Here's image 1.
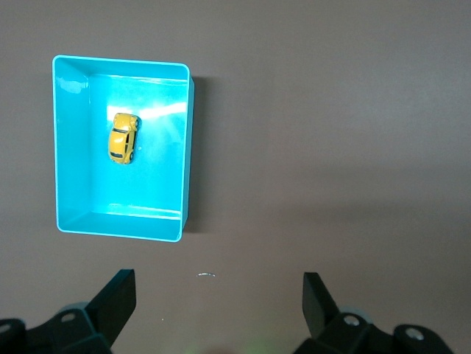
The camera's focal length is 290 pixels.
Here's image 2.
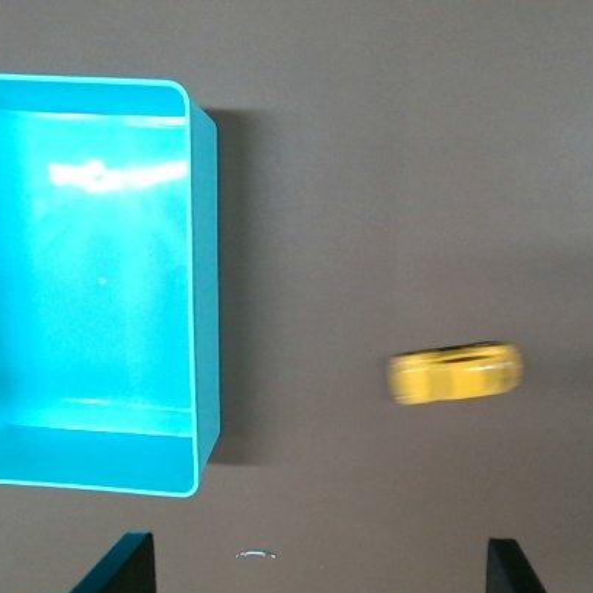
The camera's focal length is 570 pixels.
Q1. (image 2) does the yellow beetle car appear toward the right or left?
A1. Right.

